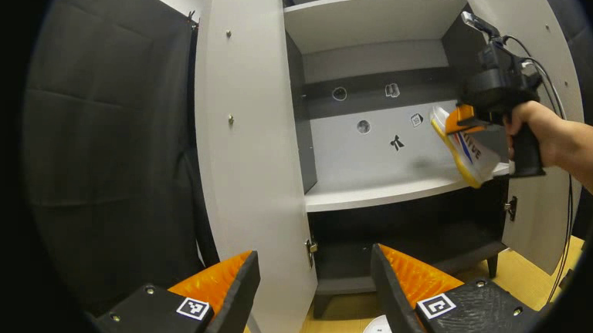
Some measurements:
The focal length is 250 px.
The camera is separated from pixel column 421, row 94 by 0.582 metres.
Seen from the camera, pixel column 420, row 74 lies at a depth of 0.573 metres.
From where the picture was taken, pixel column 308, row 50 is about 0.613 metres away.
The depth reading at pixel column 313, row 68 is 0.630 metres.
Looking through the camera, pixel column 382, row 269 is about 0.118 metres away.
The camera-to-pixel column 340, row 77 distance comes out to 0.620 metres.
